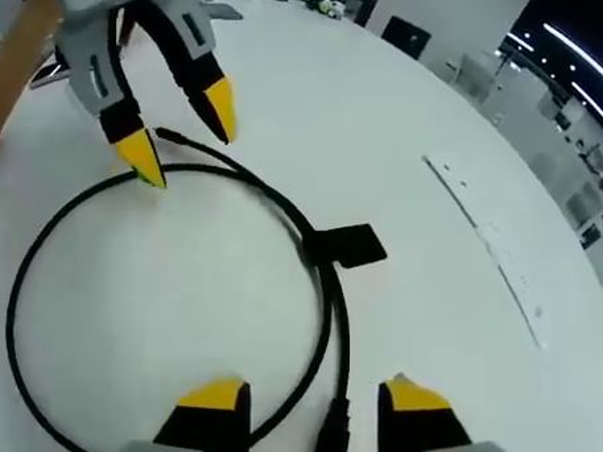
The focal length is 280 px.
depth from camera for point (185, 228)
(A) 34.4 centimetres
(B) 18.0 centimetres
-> B
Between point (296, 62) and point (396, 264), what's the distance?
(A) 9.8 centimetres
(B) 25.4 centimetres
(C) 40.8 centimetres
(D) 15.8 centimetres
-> C
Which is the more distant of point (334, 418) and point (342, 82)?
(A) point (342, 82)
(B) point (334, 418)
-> A
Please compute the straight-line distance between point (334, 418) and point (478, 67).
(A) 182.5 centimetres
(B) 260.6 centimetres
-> B
